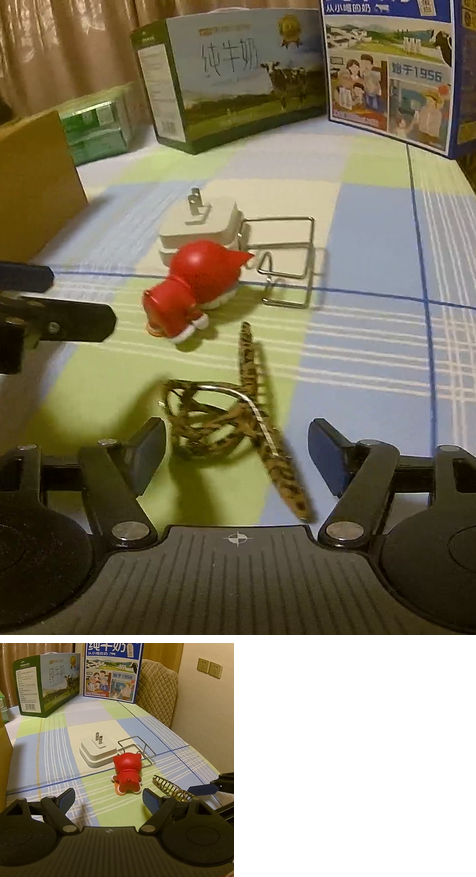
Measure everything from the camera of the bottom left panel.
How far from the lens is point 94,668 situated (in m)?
0.440

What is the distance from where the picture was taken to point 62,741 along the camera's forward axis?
28.8 centimetres

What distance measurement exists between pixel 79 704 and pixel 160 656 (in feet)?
1.864

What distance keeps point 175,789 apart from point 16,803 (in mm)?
224

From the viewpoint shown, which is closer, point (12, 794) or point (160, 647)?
point (12, 794)

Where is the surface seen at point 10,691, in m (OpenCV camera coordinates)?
(-1.017, -0.660, 0.854)

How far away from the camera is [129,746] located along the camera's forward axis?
0.304m

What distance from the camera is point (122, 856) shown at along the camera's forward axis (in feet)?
0.139

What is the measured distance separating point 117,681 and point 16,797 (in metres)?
0.505

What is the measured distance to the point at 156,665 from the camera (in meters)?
0.560

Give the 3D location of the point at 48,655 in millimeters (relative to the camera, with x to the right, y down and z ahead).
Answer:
(-190, -298, 254)

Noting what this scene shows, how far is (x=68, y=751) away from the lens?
269 millimetres

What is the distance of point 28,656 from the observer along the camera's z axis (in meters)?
0.737

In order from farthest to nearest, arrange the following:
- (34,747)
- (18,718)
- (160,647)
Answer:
1. (160,647)
2. (18,718)
3. (34,747)

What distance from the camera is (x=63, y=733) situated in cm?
31.4

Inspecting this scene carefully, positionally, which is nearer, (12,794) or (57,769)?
(12,794)

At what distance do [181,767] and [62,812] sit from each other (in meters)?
0.266

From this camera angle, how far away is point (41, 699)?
320mm

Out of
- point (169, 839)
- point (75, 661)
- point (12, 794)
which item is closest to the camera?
point (169, 839)

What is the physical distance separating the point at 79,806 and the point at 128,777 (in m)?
0.084

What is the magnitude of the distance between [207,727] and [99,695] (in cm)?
65.6

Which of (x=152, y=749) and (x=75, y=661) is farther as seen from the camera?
(x=75, y=661)

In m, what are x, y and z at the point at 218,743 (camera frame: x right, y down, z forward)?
(0.612, -0.094, 0.631)
